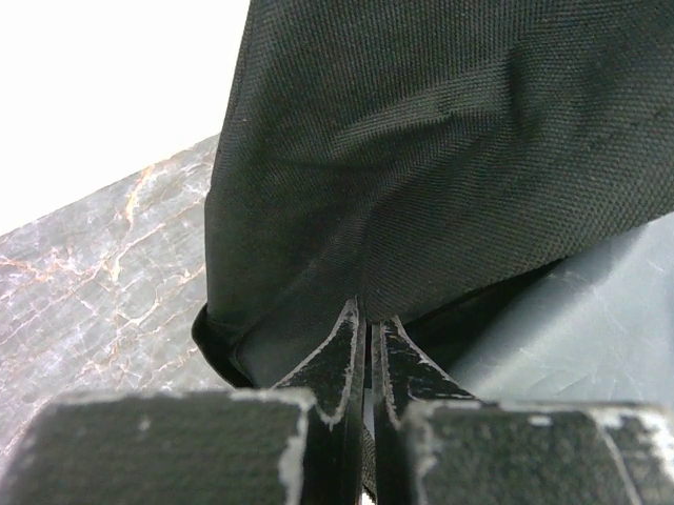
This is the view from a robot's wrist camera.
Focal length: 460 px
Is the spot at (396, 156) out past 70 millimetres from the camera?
Yep.
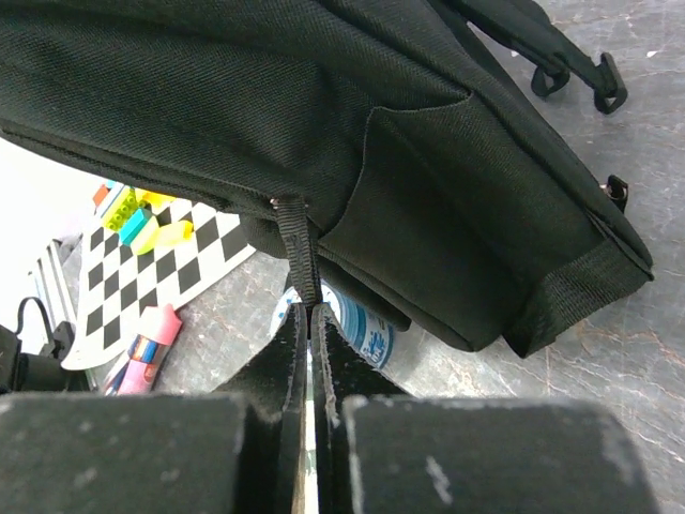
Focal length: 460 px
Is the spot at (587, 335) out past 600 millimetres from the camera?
Nope.
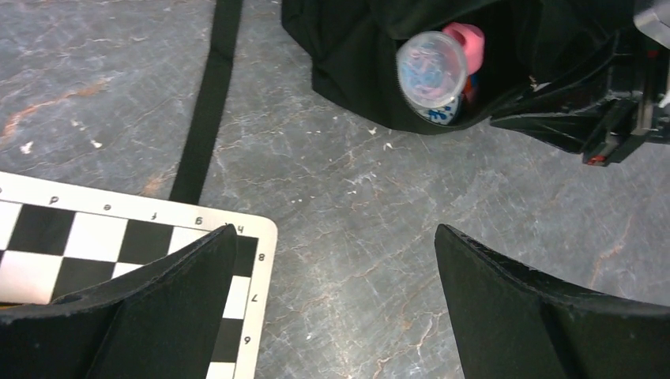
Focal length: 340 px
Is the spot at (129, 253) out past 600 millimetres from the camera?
Nope.
